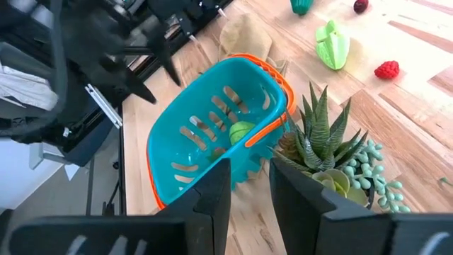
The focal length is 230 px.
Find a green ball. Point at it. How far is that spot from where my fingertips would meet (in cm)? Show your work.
Where the fingertips would meet: pixel (253, 167), depth ≈ 10.9 cm
Green ball: pixel (241, 127), depth ≈ 34.9 cm
Forward = object depth - fingertip depth = 34.9 - 10.9 = 24.0 cm
Right of the fingertips ≈ 0.6 cm
Down from the fingertips ≈ -1.9 cm
Straight-line distance = √(forward² + right² + down²) = √(24.0² + 0.6² + (-1.9)²) = 24.1 cm
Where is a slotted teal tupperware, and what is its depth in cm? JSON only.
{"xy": [180, 163], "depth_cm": 40.4}
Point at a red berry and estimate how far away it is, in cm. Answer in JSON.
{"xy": [386, 71], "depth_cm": 29.7}
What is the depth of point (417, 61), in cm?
29.5
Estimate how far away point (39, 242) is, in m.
0.036
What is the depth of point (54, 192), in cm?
271.5
